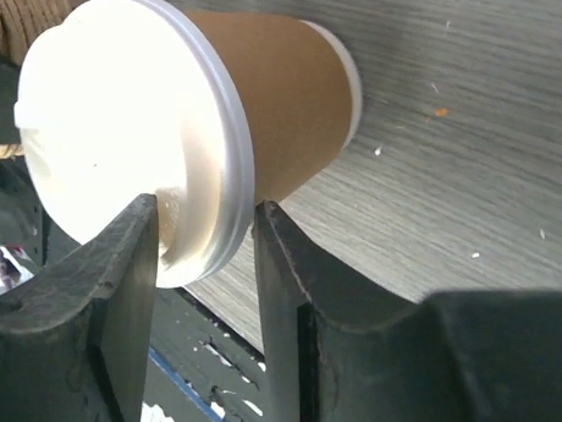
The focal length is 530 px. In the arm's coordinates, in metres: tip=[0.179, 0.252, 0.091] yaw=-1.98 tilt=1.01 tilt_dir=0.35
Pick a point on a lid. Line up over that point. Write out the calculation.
Lid: pixel (127, 126)
Going straight down, the gripper lands at: (300, 181)
Error right in the picture ≈ -0.016 m
Error up in the picture ≈ 0.024 m
Picture right, in the arm's axes = (cos(yaw), sin(yaw)) = (cos(-1.98), sin(-1.98)) = (-0.398, -0.917)
Picture up, in the arm's axes = (-sin(yaw), cos(yaw)) = (0.917, -0.398)
Move = error right × picture right + error up × picture up = -0.016 × (-0.398, -0.917) + 0.024 × (0.917, -0.398) = (0.028, 0.005) m
Goal = tip + move = (0.179, 0.252) + (0.028, 0.005) = (0.207, 0.257) m
Length of the move = √(0.028² + 0.005²) = 0.028 m
Lined up before the move (within 0.02 m)? 0.028 ≥ 0.02, so no
